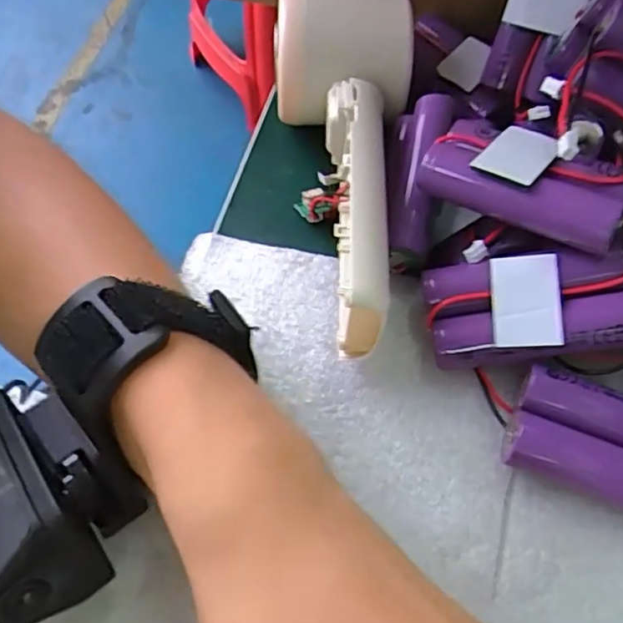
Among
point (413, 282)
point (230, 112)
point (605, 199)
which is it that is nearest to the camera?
point (605, 199)

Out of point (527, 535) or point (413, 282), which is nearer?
point (527, 535)

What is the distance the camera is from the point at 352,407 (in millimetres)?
217

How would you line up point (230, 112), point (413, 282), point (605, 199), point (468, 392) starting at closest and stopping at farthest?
1. point (605, 199)
2. point (468, 392)
3. point (413, 282)
4. point (230, 112)

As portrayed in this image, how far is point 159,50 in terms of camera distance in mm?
1291

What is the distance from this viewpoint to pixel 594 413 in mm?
198

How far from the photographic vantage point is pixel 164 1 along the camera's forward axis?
122.2cm

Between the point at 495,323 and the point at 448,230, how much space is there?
0.048 m

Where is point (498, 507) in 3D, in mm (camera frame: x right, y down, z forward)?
(60, 63, 201)

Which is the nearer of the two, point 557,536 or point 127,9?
point 557,536

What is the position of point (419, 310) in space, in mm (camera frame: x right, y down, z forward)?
(41, -1, 235)

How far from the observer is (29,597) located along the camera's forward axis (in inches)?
6.44

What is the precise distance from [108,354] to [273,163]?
0.145 m

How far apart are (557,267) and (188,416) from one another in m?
0.127

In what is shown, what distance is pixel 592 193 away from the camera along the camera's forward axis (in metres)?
0.191

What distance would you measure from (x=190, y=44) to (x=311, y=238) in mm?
1157

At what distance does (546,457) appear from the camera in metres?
0.197

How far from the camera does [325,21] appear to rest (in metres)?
0.251

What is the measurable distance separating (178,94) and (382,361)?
1251mm

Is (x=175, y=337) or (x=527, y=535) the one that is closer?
(x=175, y=337)

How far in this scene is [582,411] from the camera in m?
0.198

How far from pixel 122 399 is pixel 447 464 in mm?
108

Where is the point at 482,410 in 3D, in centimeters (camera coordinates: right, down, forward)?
(5.9, 3.4, 21.5)
